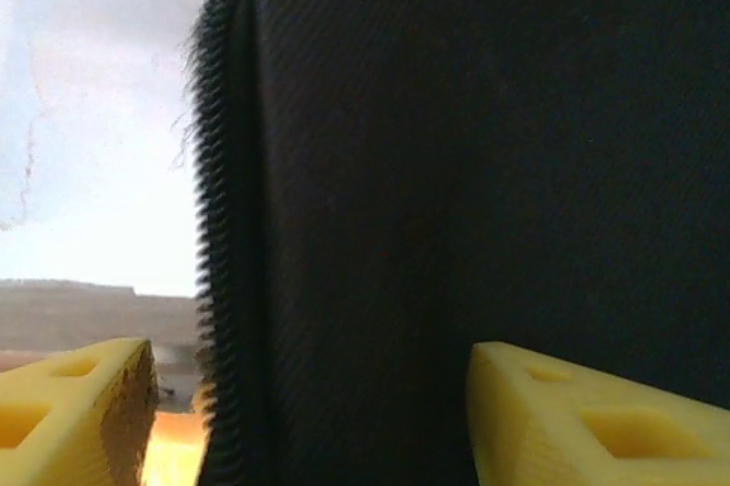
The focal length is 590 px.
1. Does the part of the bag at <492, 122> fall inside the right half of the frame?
yes
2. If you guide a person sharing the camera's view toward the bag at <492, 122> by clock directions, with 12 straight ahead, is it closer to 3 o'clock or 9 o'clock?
3 o'clock
